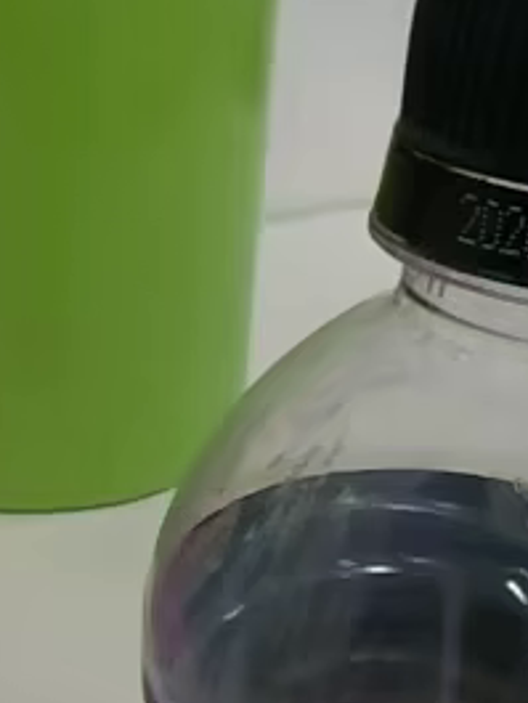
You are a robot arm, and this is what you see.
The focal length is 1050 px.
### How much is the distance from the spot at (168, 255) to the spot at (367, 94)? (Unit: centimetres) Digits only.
36.9

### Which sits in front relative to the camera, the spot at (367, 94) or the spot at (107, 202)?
spot at (107, 202)

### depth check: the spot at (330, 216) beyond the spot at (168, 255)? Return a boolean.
True

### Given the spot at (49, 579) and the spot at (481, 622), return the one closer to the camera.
spot at (481, 622)

